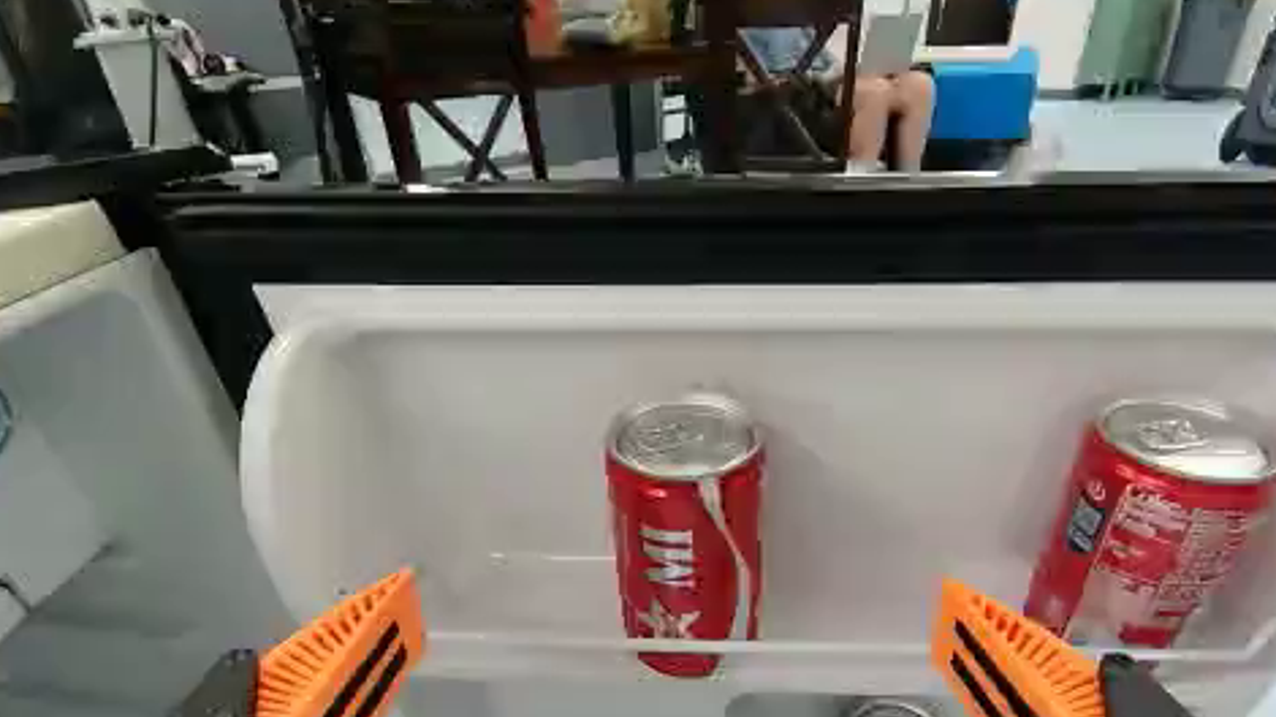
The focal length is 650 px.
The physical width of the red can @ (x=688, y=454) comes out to 5 cm.
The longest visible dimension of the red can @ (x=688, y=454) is 9 cm.
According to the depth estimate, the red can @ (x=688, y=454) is 22 cm from the camera.
